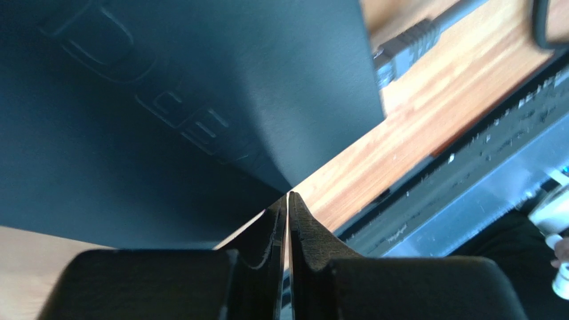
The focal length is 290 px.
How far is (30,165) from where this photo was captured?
60 millimetres

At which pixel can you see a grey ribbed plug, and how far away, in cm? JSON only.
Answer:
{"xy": [400, 50], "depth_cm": 11.3}

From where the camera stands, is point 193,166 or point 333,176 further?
point 333,176

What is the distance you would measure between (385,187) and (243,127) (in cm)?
17.7

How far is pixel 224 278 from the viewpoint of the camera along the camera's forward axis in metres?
0.031

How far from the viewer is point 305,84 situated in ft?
0.267

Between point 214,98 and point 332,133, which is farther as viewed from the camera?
point 332,133

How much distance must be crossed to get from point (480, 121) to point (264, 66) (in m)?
0.241

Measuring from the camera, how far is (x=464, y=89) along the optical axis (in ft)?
0.597

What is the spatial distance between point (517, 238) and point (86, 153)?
0.902 metres

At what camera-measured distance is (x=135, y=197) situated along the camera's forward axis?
0.079 m

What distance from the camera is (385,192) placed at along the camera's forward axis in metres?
0.252

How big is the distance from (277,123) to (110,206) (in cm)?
5.1

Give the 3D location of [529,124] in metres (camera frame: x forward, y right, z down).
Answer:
(0.282, 0.239, -0.038)

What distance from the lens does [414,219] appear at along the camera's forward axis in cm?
32.1

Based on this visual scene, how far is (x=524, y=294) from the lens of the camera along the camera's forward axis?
655 mm

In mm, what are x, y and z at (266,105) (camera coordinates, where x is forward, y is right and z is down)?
(80, -6, -16)

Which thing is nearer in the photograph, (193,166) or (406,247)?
(193,166)
